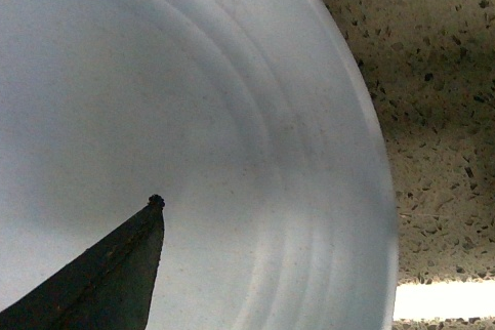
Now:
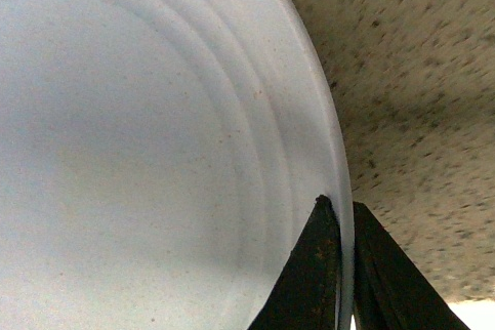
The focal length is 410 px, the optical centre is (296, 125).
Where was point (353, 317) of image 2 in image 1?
on the gripper
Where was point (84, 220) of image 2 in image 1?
hidden
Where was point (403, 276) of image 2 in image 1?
on the gripper
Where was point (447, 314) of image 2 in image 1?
on the gripper
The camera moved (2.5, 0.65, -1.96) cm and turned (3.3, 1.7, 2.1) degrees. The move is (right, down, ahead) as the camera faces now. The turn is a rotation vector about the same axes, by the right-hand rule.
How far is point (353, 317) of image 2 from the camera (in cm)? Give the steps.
Same point in image 1: it moves with the camera, so can't triangulate
Depth by eye ≈ 8.2 cm
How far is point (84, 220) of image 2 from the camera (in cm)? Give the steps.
Same point in image 1: hidden, so can't triangulate
Depth by eye ≈ 12.9 cm
